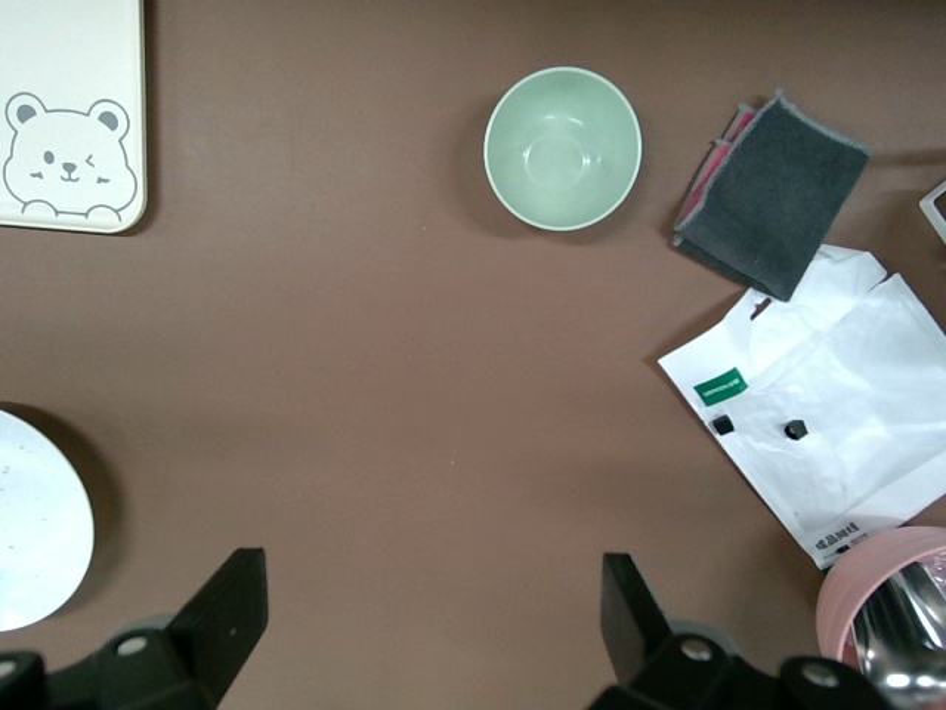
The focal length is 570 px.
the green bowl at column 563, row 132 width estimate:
12 centimetres.
